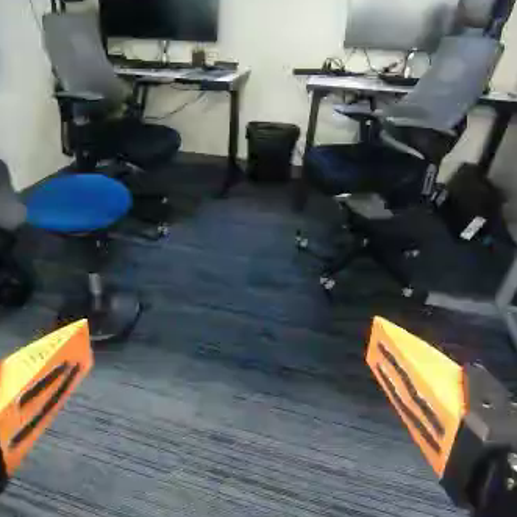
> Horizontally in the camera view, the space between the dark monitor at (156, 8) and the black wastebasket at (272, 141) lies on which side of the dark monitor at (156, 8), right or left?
Right.
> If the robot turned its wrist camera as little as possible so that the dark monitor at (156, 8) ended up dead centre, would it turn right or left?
Left.
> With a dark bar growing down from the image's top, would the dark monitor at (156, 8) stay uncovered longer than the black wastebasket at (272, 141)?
No.
